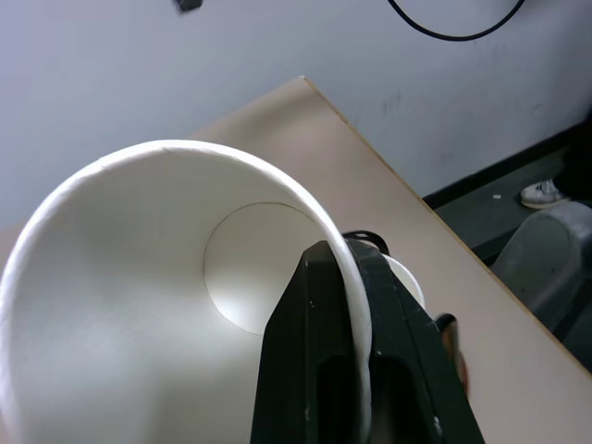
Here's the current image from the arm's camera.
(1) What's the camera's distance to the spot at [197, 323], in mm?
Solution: 122 mm.
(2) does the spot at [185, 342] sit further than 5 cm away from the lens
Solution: Yes.
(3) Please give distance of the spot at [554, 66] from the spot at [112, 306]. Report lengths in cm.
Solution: 115.8 cm.
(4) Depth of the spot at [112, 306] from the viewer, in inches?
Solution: 3.5 in.
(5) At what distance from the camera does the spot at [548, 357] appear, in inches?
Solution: 9.9 in.
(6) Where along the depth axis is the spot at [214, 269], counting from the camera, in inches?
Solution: 5.1 in.
